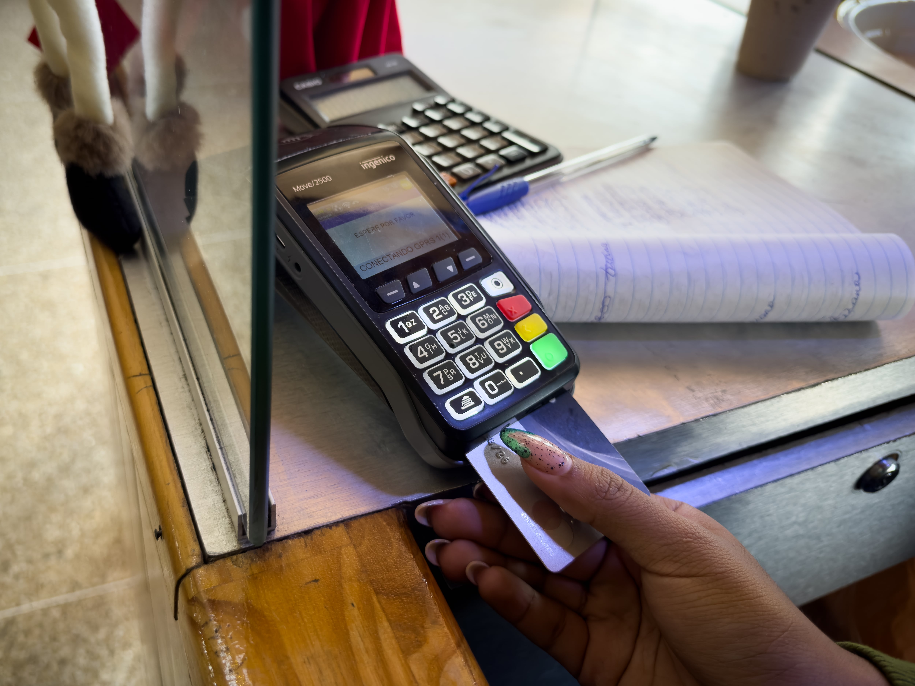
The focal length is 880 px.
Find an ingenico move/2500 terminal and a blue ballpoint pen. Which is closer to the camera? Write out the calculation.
Ingenico move/2500 terminal: at (414, 288), depth ≈ 34.7 cm
Blue ballpoint pen: at (554, 176), depth ≈ 49.9 cm
Comparison: 34.7 < 49.9
Closer to the camera: ingenico move/2500 terminal
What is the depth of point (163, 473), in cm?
32.2
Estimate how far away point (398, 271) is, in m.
0.349
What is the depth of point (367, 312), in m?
0.333
